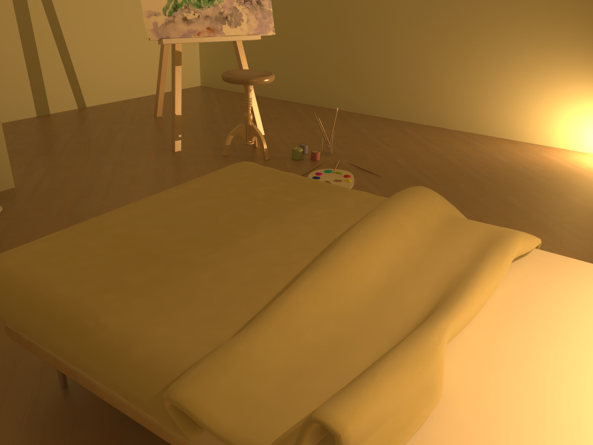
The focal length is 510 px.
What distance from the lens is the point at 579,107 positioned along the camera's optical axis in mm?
3846

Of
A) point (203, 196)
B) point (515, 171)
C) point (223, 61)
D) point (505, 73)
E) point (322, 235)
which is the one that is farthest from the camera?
point (223, 61)

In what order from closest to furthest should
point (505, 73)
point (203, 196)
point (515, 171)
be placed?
point (203, 196), point (515, 171), point (505, 73)

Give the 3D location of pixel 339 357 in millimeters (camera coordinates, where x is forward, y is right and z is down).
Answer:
(1024, 86, 270)

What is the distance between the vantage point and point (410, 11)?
4296 mm

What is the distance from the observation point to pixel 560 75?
3.85 metres

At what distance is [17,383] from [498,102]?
12.7ft

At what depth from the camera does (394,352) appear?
2.96 feet

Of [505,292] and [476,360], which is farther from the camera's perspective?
[505,292]

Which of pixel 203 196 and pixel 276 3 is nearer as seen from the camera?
pixel 203 196

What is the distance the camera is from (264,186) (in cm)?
186

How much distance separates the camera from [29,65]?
165 inches

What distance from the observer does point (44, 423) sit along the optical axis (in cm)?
138

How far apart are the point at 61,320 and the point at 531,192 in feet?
9.19

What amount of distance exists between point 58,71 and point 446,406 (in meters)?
4.46

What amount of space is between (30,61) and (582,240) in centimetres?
418

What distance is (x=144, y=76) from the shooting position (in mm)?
5175

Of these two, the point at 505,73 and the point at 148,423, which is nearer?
the point at 148,423

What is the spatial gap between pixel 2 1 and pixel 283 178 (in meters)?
3.29

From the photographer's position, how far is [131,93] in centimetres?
509

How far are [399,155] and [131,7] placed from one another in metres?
2.99

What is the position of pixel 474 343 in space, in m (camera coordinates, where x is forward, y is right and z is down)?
(1.14, 0.40, 0.27)

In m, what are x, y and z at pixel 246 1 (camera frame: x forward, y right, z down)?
(3.71, -0.36, -1.60)
